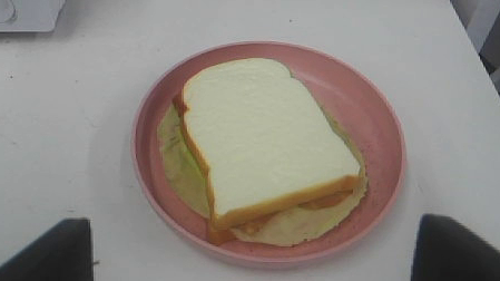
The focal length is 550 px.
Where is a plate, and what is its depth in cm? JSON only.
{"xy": [344, 91], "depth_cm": 47.4}
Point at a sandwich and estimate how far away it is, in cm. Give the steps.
Pixel: (257, 158)
Endpoints: (196, 73), (314, 237)
Apparent size = sqrt((314 - 196)^2 + (237 - 73)^2) = 202 px
Physical size ≈ 15.2 cm
Distance from the camera = focal length * physical size / apparent size = 550 * 15.2 / 202 = 41.4 cm
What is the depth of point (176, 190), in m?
0.40
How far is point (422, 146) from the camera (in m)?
0.46
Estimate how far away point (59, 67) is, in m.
0.50
